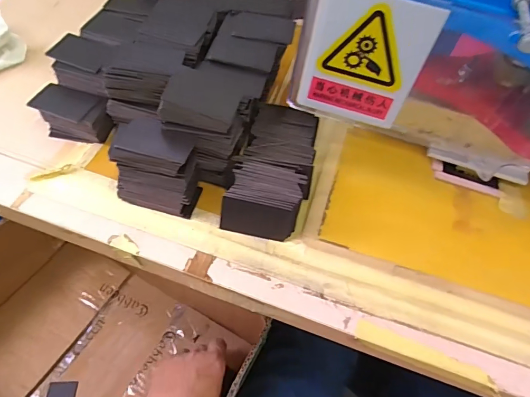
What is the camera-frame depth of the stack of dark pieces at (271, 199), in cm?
32.3
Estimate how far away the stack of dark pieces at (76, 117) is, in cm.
36.1
